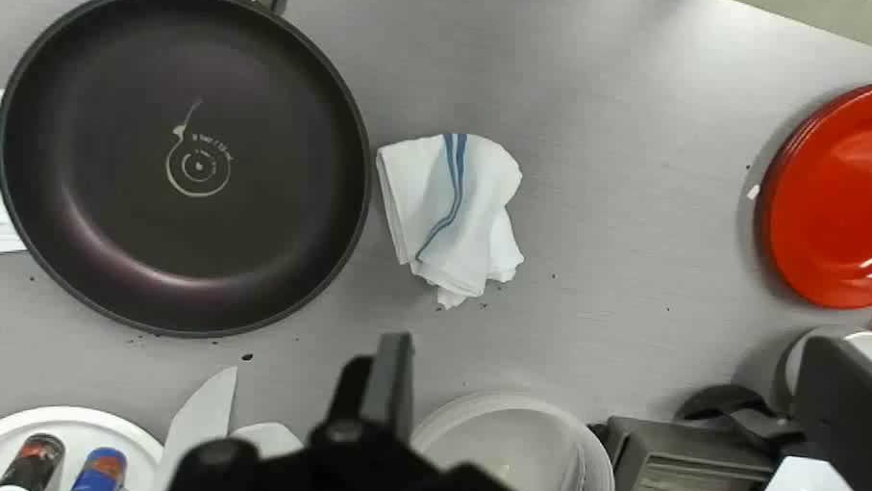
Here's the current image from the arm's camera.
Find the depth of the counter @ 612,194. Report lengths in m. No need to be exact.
approx. 0.75 metres

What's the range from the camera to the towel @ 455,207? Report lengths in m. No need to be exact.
approx. 0.70 metres

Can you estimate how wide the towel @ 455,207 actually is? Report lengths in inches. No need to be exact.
approx. 5 inches

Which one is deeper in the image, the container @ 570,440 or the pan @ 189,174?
the container

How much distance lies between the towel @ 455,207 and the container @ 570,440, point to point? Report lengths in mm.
approx. 301 millimetres

